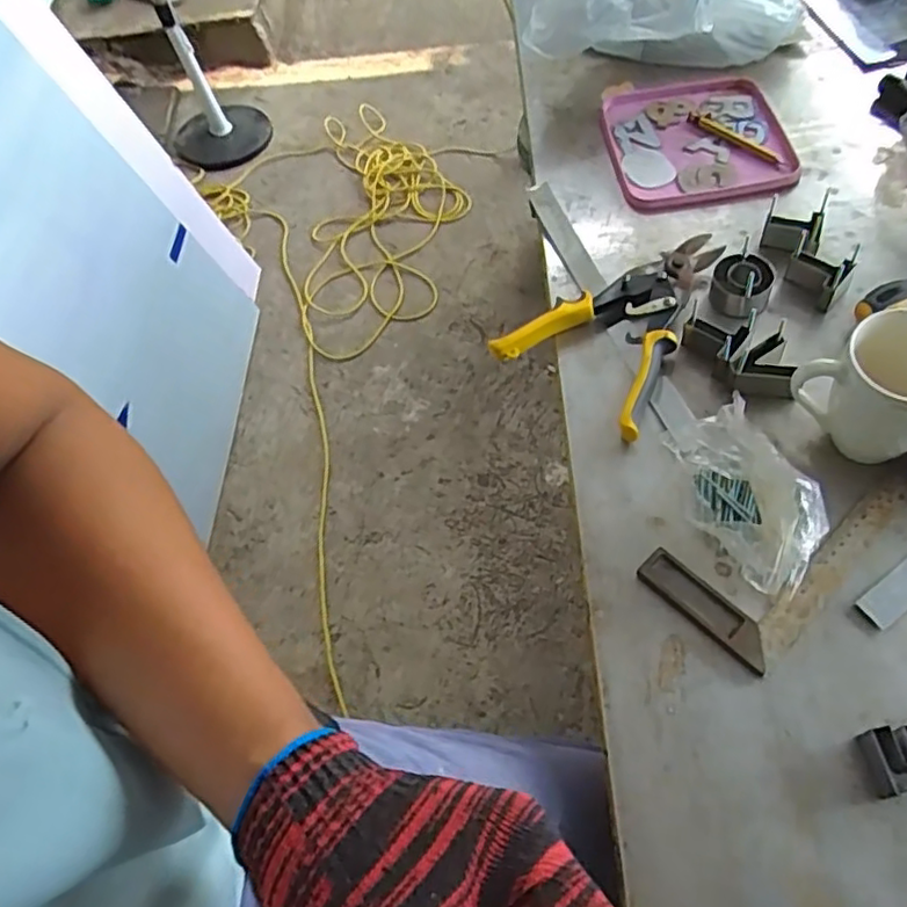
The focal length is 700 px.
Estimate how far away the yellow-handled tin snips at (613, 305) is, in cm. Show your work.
Edge pixels: (489, 347), (723, 246)
Real size ≈ 23.2 cm
Apparent size = √((723 − 489)² + (347 − 246)²) = 255 px
Depth = focal length × real size / apparent size = 700 × 23.2 / 255 = 63.7 cm
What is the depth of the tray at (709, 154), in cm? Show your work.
Edge pixels: (605, 146), (792, 146)
Real size ≈ 20.5 cm
Apparent size = 792 − 605 = 187 px
Depth = focal length × real size / apparent size = 700 × 20.5 / 187 = 76.7 cm
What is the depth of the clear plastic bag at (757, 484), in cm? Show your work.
Edge pixels: (665, 433), (799, 585)
Real size ≈ 14.9 cm
Apparent size = √((799 − 665)² + (585 − 433)²) = 203 px
Depth = focal length × real size / apparent size = 700 × 14.9 / 203 = 51.4 cm
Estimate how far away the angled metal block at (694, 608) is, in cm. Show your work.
Edge pixels: (642, 563), (765, 664)
Real size ≈ 11.4 cm
Apparent size = √((765 − 642)² + (664 − 563)²) = 159 px
Depth = focal length × real size / apparent size = 700 × 11.4 / 159 = 50.2 cm
